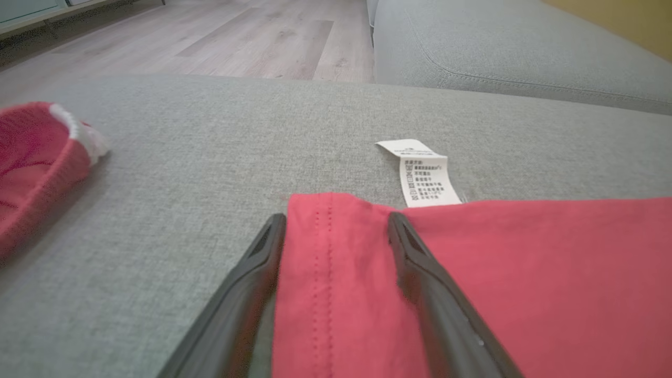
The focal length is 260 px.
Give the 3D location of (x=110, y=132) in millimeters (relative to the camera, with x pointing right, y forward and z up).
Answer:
(-140, 154, 42)

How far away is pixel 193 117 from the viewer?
0.167 m

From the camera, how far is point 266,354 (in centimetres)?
7.6

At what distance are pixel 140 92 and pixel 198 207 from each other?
0.513 feet

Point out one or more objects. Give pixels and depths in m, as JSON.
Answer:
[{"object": "label", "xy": [424, 176], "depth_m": 0.125}, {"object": "garment", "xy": [525, 272], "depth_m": 0.090}]

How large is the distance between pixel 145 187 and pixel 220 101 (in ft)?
0.314

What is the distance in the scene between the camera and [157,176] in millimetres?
125

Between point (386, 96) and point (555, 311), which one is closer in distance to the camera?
point (555, 311)

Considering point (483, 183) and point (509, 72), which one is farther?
point (509, 72)

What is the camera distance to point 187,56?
1.236 m

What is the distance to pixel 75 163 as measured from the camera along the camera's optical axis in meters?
0.110

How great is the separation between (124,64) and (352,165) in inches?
61.58

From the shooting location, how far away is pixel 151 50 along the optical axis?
128.8 cm

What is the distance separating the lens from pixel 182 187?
120 mm

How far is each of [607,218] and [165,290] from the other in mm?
179

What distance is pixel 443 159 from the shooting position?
0.129 m

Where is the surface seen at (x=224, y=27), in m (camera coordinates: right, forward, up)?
(-0.714, 1.614, 1.113)

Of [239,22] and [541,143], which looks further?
[239,22]
